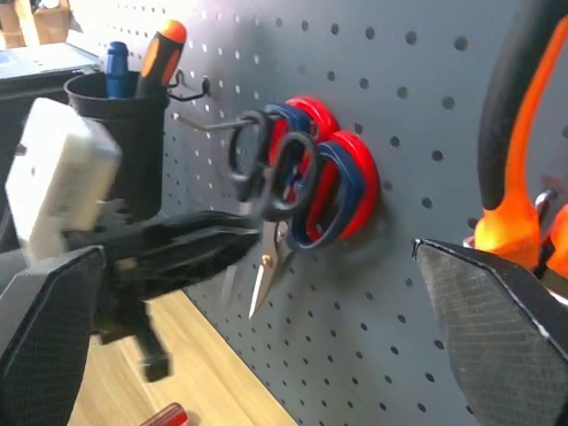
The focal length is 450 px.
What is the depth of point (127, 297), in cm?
24.4
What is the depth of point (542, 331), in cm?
6.5
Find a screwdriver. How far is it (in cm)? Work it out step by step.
Pixel: (168, 43)
Edge pixels: (150, 93), (174, 19)
Size in pixels = √((174 − 150)² + (93 − 19)²) = 78 px
True size ≈ 6.0 cm
Depth = focal length × true size / size in pixels = 450 × 6.0 / 78 = 34.6 cm
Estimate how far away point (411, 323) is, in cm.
26.7
